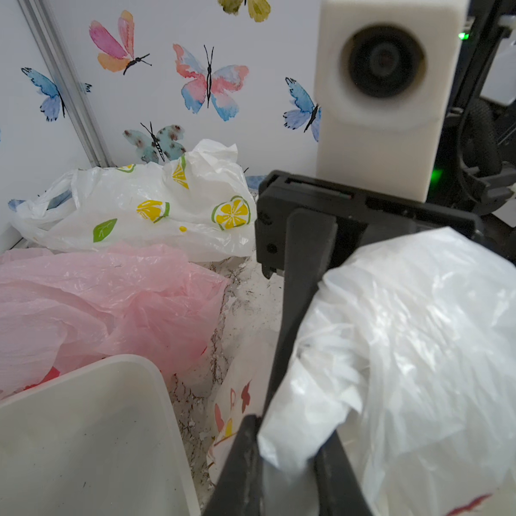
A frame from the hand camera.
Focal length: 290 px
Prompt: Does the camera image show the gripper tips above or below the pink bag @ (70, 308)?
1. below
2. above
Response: 1.

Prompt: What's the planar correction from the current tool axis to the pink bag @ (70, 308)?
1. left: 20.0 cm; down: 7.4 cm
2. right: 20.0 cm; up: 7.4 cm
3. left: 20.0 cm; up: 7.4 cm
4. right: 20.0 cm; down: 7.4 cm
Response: 1.

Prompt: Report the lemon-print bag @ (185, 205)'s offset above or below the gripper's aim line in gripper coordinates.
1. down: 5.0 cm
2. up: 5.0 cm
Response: 1.

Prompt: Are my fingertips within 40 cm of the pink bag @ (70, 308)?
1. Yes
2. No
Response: 1.

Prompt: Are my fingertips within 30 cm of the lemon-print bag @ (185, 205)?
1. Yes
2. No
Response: 2.

